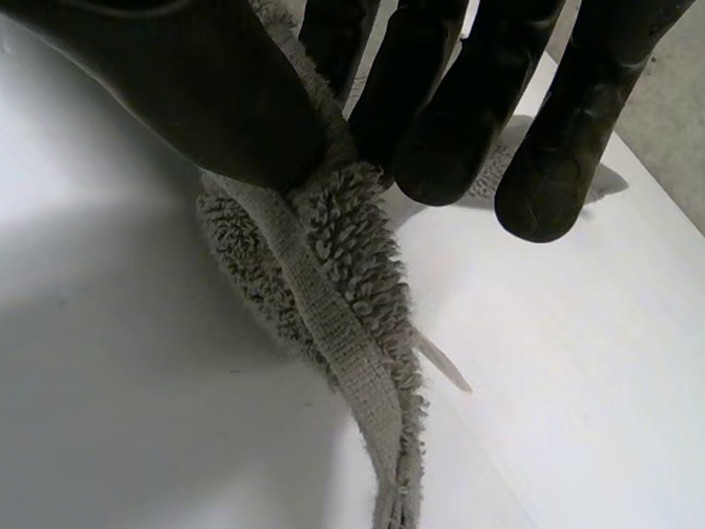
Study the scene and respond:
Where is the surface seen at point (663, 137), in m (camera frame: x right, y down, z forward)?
(0.326, -0.134, 0.573)

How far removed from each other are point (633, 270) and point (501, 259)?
148 mm

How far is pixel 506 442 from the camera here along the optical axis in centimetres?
27.8

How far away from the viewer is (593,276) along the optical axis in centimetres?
38.8

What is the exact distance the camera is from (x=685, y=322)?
43.1cm

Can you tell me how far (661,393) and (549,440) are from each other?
0.422ft

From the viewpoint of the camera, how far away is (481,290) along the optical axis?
320mm

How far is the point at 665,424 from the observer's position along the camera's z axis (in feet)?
1.18

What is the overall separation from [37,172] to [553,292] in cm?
29.1

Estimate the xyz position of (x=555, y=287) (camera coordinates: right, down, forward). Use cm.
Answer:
(13.0, 1.5, 35.8)

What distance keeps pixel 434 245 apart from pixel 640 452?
0.17 meters

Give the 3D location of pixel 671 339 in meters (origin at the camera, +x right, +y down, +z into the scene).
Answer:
(0.235, 0.055, 0.408)

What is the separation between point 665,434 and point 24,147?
0.38m

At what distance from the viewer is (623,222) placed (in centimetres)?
44.9

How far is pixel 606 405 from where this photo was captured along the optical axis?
1.096 ft

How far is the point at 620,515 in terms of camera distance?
297 millimetres

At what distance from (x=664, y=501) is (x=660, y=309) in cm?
15.0

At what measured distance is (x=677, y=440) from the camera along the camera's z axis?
35.9 centimetres
